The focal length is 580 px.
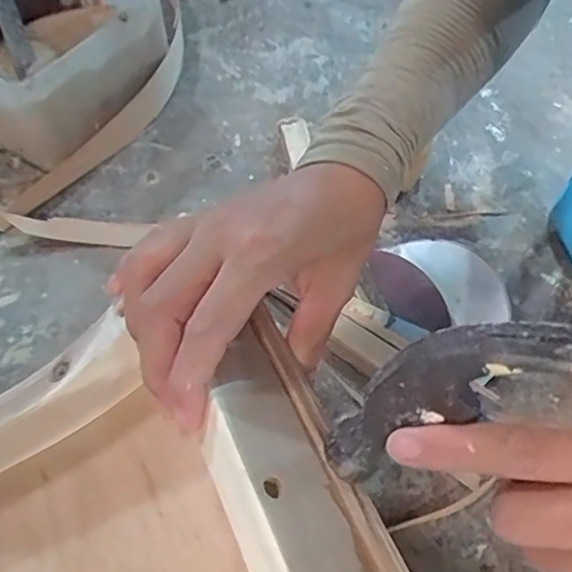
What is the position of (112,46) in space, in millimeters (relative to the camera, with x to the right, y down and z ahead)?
(-135, -187, 456)

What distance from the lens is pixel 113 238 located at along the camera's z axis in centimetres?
43.3

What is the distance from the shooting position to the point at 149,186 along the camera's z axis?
459 millimetres

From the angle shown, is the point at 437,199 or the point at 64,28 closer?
the point at 437,199

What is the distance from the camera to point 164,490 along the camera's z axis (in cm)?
29.4

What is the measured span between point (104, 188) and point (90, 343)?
0.208 meters

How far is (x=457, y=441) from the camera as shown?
19.7cm

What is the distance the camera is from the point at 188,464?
0.959 ft

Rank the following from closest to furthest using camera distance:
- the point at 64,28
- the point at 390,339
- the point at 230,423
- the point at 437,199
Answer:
the point at 230,423
the point at 390,339
the point at 437,199
the point at 64,28

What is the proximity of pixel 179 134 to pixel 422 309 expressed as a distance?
10.22 inches

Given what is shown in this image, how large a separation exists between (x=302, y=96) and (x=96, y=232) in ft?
0.729

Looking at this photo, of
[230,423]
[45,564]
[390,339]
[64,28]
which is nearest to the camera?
[230,423]

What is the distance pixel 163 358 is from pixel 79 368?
0.229 ft

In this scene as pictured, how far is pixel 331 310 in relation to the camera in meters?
0.272

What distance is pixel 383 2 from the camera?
604 mm

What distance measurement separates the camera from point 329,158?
0.918 feet

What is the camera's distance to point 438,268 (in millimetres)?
399

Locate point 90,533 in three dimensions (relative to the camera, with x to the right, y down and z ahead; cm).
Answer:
(-9.9, 12.6, 29.9)

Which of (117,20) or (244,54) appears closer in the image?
(117,20)

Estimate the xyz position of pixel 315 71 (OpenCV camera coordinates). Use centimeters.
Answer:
(2.9, -20.2, 54.1)

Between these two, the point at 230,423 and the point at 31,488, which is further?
the point at 31,488

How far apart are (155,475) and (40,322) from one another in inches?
6.12

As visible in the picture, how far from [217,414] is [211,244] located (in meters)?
0.071
